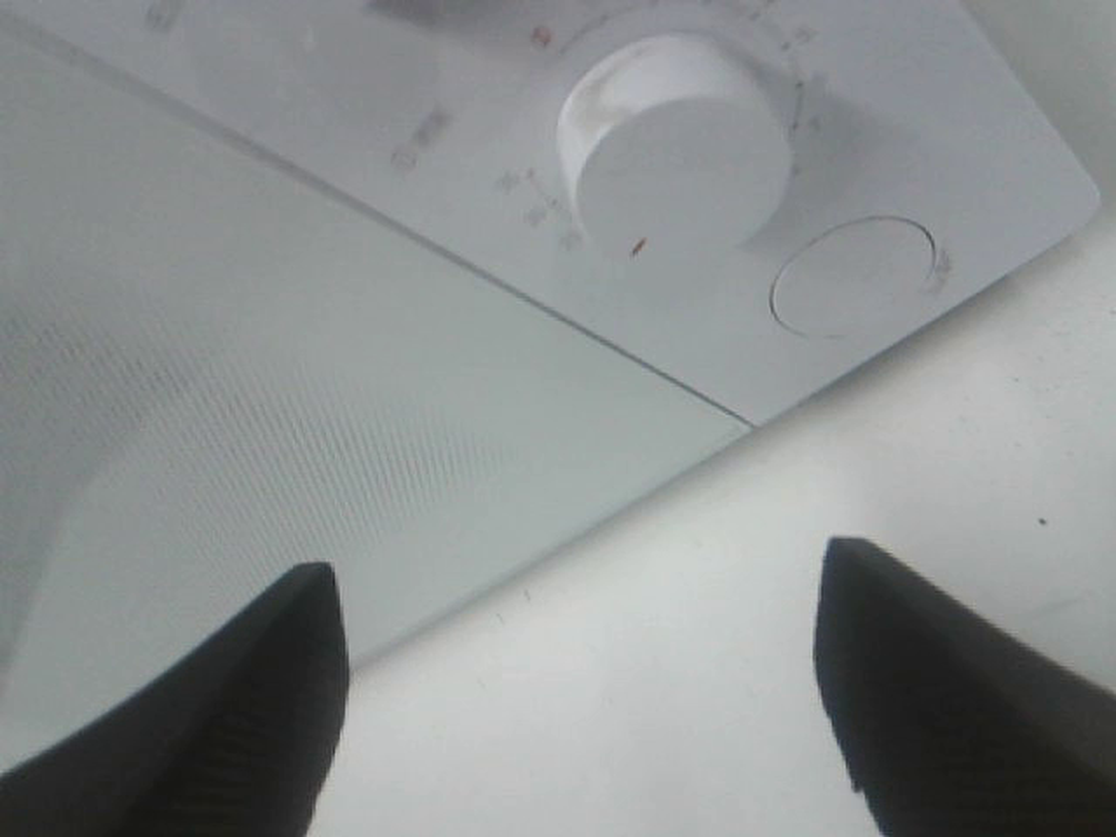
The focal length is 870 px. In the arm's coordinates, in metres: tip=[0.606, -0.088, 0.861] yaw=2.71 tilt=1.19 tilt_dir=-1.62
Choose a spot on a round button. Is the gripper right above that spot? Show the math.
Round button: pixel (858, 279)
Going straight down, the gripper lands at: (902, 777)
Offset right in the image: about 0.038 m (as if seen from straight overhead; perspective puts the point's pixel left of the landing spot)
Offset up in the image: about 0.081 m
Image right, in the arm's axes = (cos(yaw), sin(yaw)) = (cos(2.71), sin(2.71)) = (-0.908, 0.418)
Image up, in the arm's axes = (-sin(yaw), cos(yaw)) = (-0.418, -0.908)
Move = offset right * image right + offset up * image up = 0.038 * (-0.908, 0.418) + 0.081 * (-0.418, -0.908) = (-0.068, -0.058) m
Target = tip + move = (0.606, -0.088) + (-0.068, -0.058) = (0.538, -0.146) m
Length of the move = sqrt((-0.068)^2 + (-0.058)^2) = 0.089 m
Lined up (within 0.02 m)? 0.089 >= 0.02, so no
